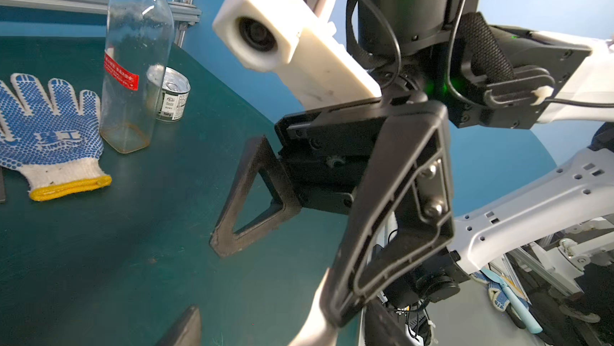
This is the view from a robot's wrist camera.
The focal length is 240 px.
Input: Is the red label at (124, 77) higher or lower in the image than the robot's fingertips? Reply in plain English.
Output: In the image, the red label at (124, 77) appears higher than the robot's fingertips.
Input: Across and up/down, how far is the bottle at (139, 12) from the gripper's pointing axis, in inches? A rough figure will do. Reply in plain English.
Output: The in-plane displacement from the gripper axis to the bottle at (139, 12) amounts to 6 inches left and 4 inches up.
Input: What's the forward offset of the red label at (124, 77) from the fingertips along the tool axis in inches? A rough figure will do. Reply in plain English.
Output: 9 inches from the fingertips.
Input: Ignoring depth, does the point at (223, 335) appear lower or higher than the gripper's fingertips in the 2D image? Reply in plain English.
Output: The point at (223, 335) is lower in the 2D image.
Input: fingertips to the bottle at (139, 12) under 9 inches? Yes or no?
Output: No.
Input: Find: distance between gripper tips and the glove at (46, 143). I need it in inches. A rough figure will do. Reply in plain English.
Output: Estimated at 14 inches.
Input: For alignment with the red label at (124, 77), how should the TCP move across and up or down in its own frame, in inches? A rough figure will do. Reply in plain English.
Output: It's 7 inches left and 2 inches up in the gripper's frame.
